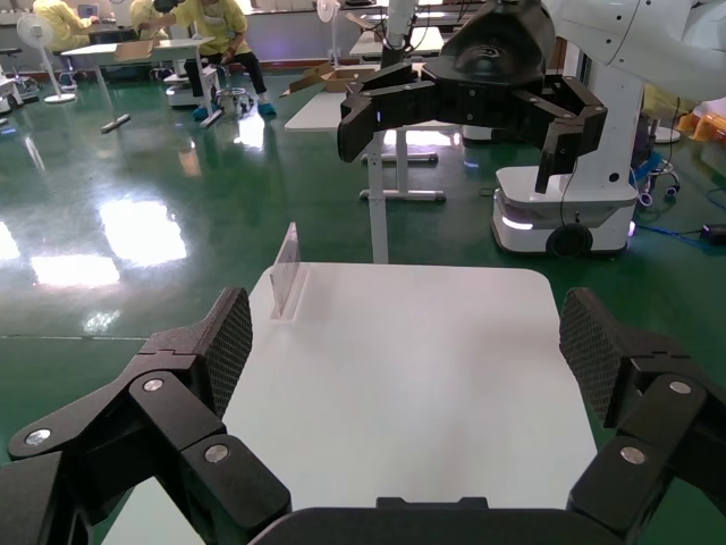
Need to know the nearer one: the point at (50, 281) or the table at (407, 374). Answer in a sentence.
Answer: I'd say the table at (407, 374).
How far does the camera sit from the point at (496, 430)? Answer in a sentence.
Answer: The point at (496, 430) sits about 2.2 feet away.
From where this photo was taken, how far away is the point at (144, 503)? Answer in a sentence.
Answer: The point at (144, 503) sits about 1.9 feet away.
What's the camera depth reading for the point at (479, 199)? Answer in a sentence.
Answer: That's 9.2 feet.
